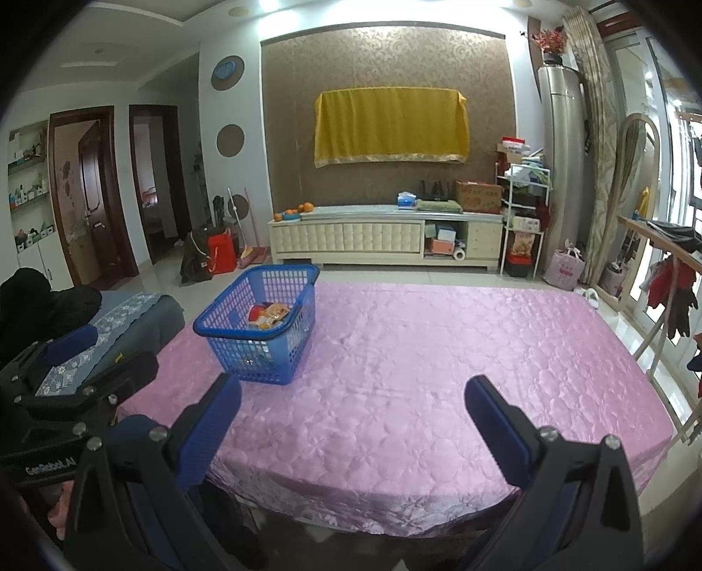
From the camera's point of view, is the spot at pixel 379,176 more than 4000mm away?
nope

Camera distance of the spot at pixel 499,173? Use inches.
64.7in

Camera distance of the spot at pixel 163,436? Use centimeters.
6.2cm

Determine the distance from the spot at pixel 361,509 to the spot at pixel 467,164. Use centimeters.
211.9cm

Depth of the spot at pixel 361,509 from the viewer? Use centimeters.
27.6cm

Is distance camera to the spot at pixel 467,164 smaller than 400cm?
yep

